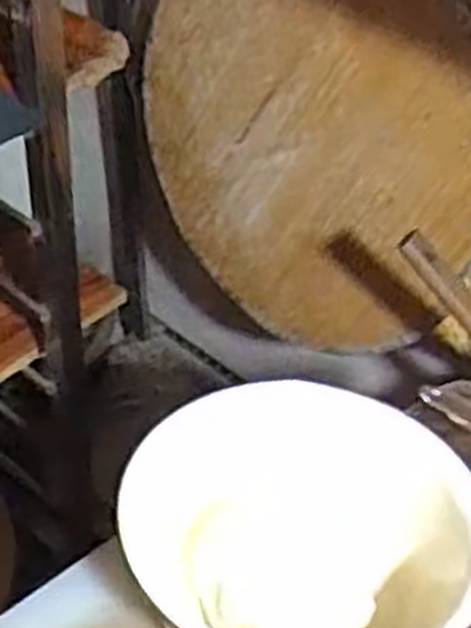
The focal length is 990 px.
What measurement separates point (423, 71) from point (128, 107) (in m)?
0.496

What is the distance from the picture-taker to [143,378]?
1.560 meters

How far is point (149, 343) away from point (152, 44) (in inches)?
22.18

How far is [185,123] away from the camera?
1.103 metres

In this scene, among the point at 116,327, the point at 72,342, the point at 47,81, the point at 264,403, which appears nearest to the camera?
the point at 264,403

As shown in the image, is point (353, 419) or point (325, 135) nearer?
point (353, 419)

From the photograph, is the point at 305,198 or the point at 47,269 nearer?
the point at 305,198

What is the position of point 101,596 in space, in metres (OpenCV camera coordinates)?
(-0.103, 0.217, 0.747)

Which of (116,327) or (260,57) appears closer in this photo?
(260,57)

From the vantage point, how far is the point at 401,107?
0.892m

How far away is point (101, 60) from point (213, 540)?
45.9cm

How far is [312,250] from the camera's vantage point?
1.022 m

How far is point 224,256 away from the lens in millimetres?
1121

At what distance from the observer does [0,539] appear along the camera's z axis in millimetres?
1323

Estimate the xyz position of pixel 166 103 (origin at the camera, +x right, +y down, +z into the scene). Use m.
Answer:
(-0.074, -0.229, 1.111)

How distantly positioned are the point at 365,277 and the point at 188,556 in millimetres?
340

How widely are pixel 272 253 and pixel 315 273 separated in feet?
0.204

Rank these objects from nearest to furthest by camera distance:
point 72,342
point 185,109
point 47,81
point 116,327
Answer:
point 47,81
point 185,109
point 72,342
point 116,327

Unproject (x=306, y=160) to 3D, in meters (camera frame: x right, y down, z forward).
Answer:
(0.071, -0.151, 0.996)

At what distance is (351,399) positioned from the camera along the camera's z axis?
2.641ft

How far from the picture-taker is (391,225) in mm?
946

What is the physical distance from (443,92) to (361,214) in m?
0.153

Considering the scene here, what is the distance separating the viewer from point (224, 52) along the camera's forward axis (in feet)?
3.393
